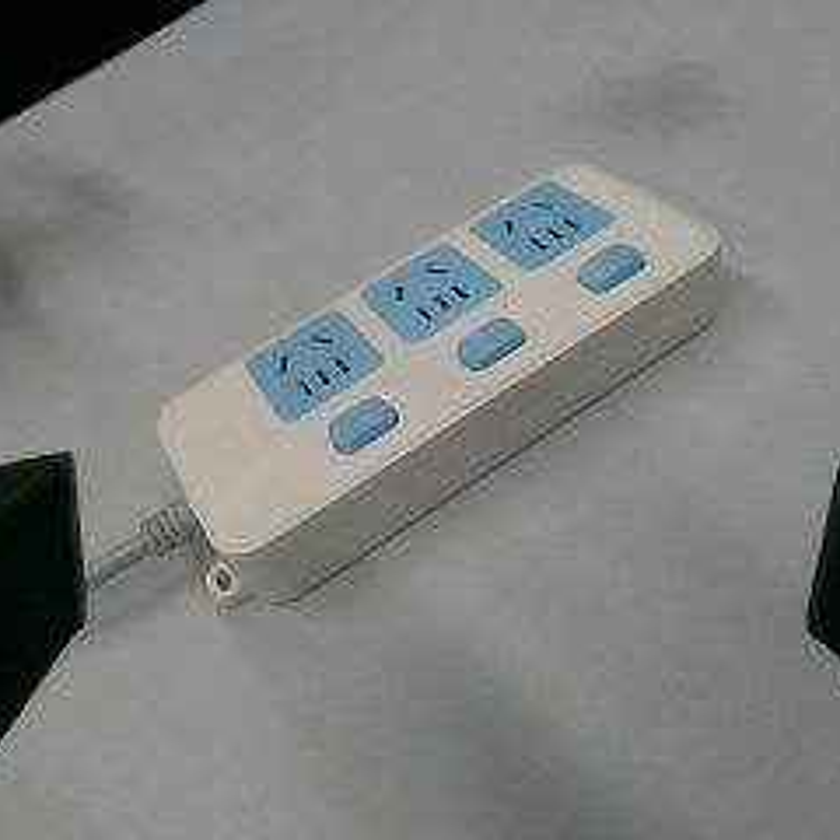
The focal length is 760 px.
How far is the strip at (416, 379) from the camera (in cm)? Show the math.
Physical size ~ 16.4 cm
Opposite edges: (200, 518), (681, 211)
Size in pixels = sqrt((681 - 200)**2 + (518 - 211)**2) = 571 px
Depth = focal length * physical size / size in pixels = 760 * 16.4 / 571 = 21.8 cm
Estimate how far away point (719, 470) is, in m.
0.198
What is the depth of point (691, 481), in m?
0.198
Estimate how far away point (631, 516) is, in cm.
19.7
